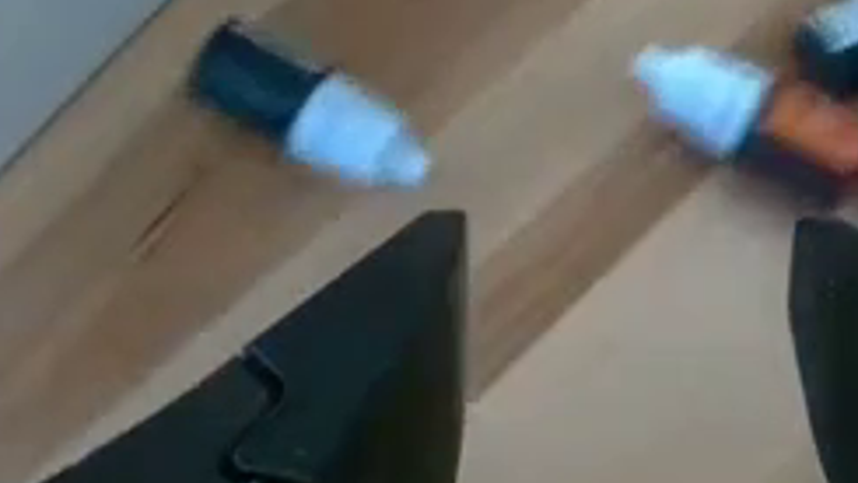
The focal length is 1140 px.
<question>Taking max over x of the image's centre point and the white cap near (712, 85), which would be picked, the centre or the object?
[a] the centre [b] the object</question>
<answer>b</answer>
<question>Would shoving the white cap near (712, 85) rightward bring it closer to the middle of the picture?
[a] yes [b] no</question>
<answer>b</answer>
